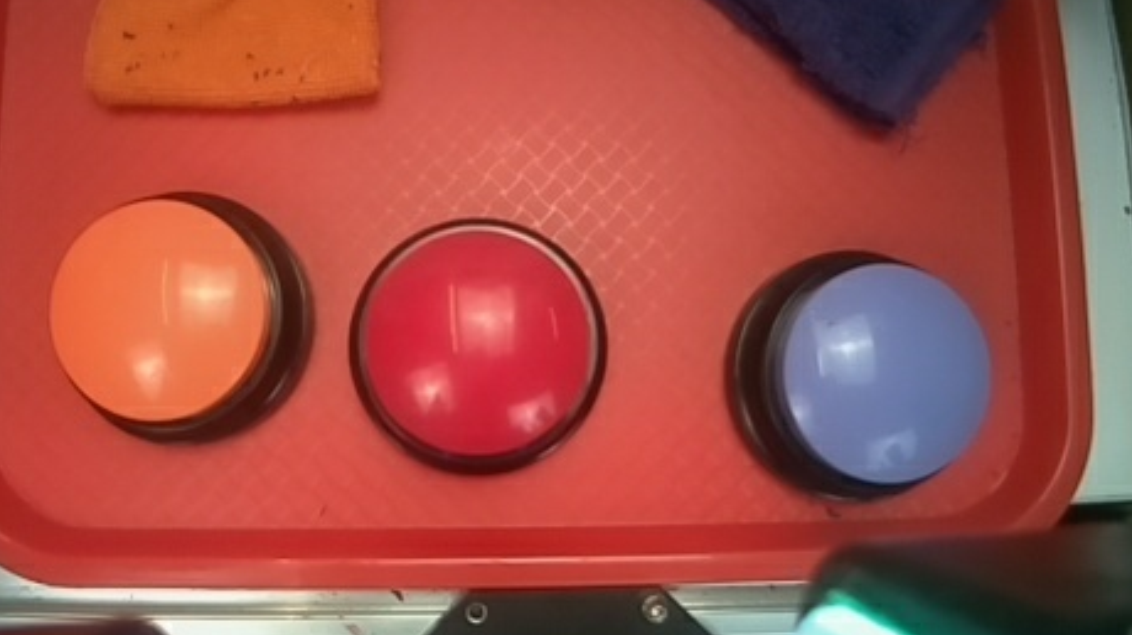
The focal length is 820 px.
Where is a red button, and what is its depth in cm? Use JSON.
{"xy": [476, 343], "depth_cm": 25.6}
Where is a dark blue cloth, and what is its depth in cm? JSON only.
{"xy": [845, 1], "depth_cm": 28.3}
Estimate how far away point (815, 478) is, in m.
0.271
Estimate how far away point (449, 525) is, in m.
0.282
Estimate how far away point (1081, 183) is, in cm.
30.7
